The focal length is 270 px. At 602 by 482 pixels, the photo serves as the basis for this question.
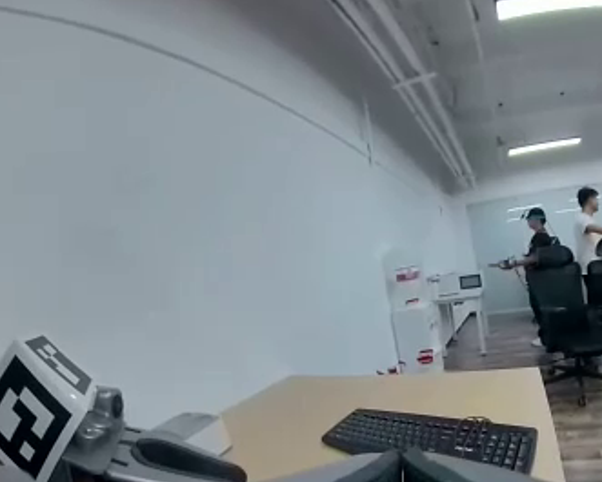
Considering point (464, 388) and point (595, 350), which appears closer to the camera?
point (464, 388)

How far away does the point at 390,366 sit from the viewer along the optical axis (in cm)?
181.6

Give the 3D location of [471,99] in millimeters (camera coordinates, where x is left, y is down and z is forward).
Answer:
(-2395, -2377, 3707)

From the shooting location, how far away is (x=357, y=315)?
5.510 feet

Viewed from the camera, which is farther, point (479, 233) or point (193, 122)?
point (479, 233)

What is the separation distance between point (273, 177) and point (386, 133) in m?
1.897

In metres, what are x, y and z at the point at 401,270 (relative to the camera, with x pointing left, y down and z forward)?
(-0.745, 0.204, 2.013)

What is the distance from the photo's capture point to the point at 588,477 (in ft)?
1.518

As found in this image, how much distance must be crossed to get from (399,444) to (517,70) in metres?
4.585

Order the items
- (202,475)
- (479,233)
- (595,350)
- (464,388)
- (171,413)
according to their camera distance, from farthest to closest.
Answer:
(479,233) > (595,350) > (171,413) > (464,388) > (202,475)

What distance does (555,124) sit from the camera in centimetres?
346.0

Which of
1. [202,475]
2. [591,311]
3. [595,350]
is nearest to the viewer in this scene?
[202,475]

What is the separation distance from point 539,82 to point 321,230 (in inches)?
165.78

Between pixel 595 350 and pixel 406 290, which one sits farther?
pixel 406 290

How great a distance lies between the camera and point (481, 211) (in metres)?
4.554

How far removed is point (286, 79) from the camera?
169.1 cm

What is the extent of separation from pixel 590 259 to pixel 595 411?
1.398m

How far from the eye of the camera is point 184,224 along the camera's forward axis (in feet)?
3.380

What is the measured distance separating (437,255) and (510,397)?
10.793 ft

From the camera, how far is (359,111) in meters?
2.409

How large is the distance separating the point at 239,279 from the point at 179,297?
0.258 metres

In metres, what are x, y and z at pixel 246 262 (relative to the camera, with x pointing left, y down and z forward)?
(0.222, 0.084, 1.184)

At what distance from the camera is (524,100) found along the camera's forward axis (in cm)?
350.6
